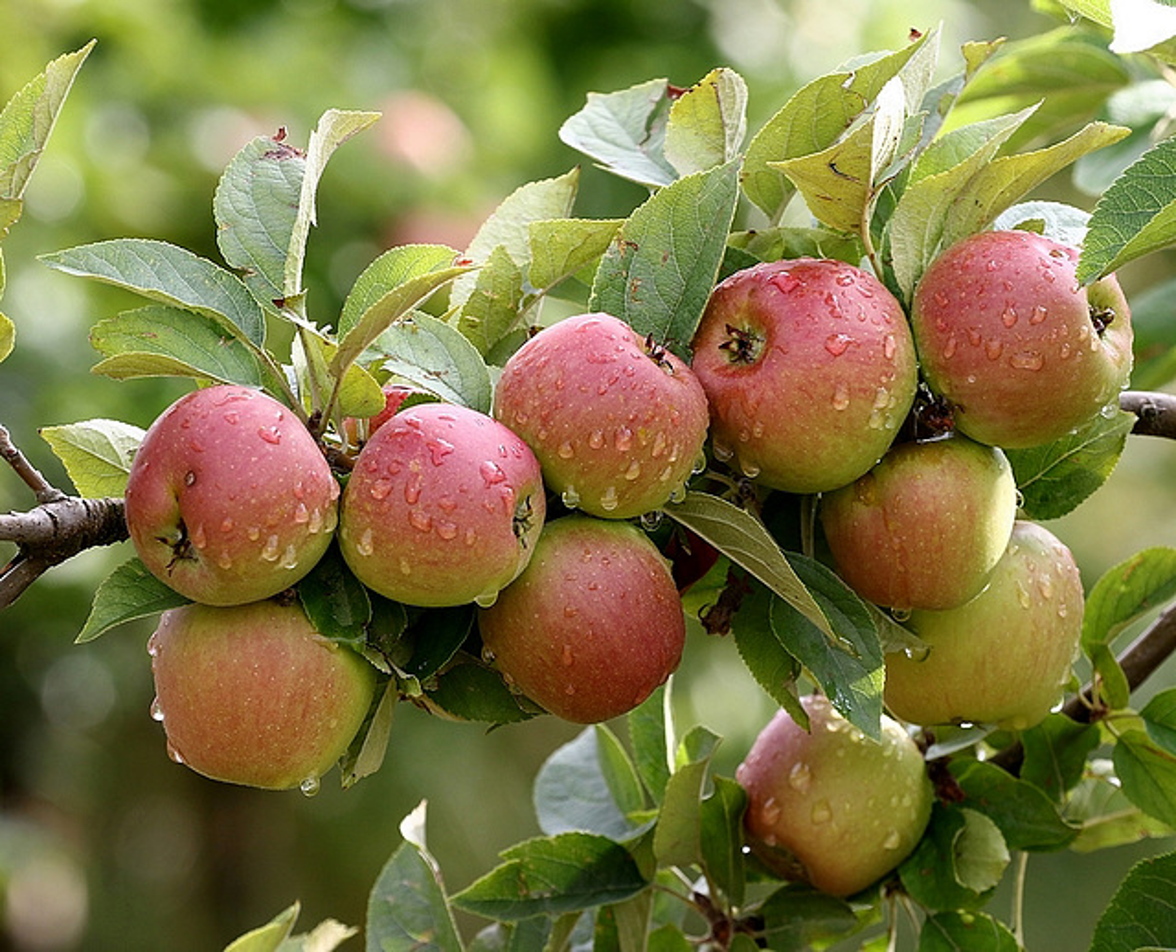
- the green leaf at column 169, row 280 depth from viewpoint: 25 inches
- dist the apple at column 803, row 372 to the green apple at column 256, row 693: 7 inches
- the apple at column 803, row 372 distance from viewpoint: 25 inches
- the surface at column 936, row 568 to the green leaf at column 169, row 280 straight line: 10 inches
